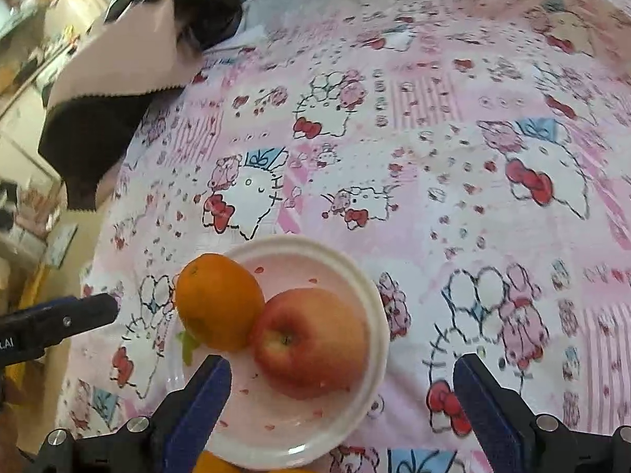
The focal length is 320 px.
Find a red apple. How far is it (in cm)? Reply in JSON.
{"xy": [311, 342], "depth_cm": 19.5}
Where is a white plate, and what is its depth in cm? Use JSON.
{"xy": [375, 337], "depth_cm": 23.2}
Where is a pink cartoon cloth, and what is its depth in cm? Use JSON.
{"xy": [562, 134], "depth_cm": 27.1}
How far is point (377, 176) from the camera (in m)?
0.316
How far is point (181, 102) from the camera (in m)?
0.447
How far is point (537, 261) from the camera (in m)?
0.231
